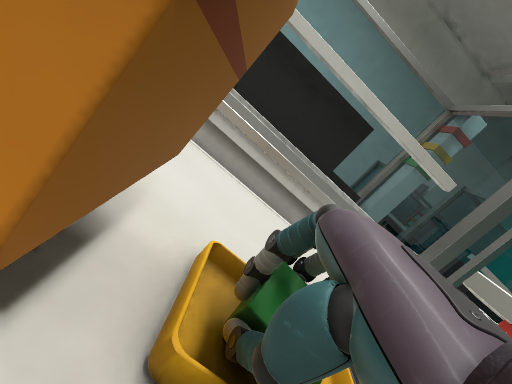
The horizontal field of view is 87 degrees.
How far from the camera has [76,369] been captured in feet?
0.353

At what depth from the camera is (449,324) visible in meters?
0.068

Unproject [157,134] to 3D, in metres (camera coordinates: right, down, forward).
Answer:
(-0.033, -0.019, 0.089)

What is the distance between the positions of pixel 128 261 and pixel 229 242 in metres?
0.133

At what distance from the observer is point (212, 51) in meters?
0.073

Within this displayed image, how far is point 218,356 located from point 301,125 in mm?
950

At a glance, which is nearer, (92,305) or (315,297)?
(315,297)

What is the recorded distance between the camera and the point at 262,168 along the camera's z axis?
610mm

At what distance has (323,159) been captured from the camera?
1061mm

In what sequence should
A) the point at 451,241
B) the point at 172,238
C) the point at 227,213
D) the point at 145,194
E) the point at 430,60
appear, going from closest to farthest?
the point at 172,238, the point at 145,194, the point at 227,213, the point at 451,241, the point at 430,60

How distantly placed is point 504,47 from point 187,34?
6.070 meters

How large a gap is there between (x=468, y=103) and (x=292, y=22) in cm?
585.0

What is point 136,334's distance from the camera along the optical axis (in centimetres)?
13.7

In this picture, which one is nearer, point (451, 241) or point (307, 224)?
point (307, 224)

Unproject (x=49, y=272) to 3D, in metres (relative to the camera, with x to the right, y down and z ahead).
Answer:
(-0.099, 0.039, 0.129)

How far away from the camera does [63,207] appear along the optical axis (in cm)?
6.2

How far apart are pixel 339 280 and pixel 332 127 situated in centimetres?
100.1

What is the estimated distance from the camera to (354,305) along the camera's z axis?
0.085 m

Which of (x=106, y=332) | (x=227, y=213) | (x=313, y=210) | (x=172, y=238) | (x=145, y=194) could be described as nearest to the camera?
(x=106, y=332)

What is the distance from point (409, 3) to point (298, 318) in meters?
6.107

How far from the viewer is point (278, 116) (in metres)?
1.010

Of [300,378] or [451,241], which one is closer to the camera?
[300,378]

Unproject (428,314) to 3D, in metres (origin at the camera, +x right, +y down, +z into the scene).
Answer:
(0.045, 0.032, 0.071)
